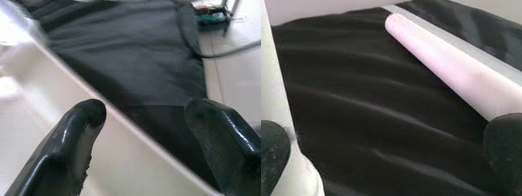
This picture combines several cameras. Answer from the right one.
Question: What's the straight distance from the surface at (431, 74) over to the surface at (432, 54)?
[1] 1.1 centimeters
[2] 5.0 centimeters
[3] 2.4 centimeters
[4] 10.7 centimeters
Answer: 3

Question: Compute the depth of the surface at (437, 67) in camera coordinates.
[1] 248.3 centimeters
[2] 64.9 centimeters
[3] 126.9 centimeters
[4] 33.2 centimeters
Answer: 4

Question: What depth would a depth sensor at the camera report for the surface at (279, 116)?
[1] 11.0 centimeters
[2] 21.7 centimeters
Answer: 1

Question: What's the difference between how far the surface at (317, 46) is and how far the surface at (432, 54) is from the camera?
[1] 5.6 centimeters
[2] 11.5 centimeters
Answer: 1

